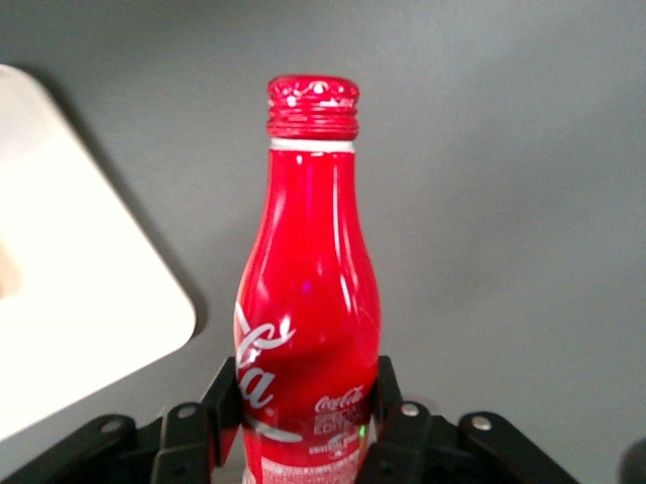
Query: Depth of the spot at (x=427, y=133) from the viewer (cm)?
Result: 32.5
Query: What distance separates the spot at (x=289, y=314) from the bottle seen at (x=308, y=312) (cm)?
Result: 0.6
Query: Could you estimate how far the bottle seen at (x=308, y=312) is from the camera (cm)?
Result: 11.2
Query: How far is the spot at (x=201, y=271) away from the spot at (x=157, y=254) (cm)?
Result: 4.0
Query: the spot at (x=72, y=352) further from lens than the spot at (x=407, y=47)
True or false?
Result: True
Query: Say which is more distant from the camera: the spot at (x=289, y=314) or the spot at (x=157, y=254).
Result: spot at (x=157, y=254)
Query: Tell me how far into the scene the spot at (x=201, y=271) sits, measured from the camera. Give it in cm.
Result: 35.1
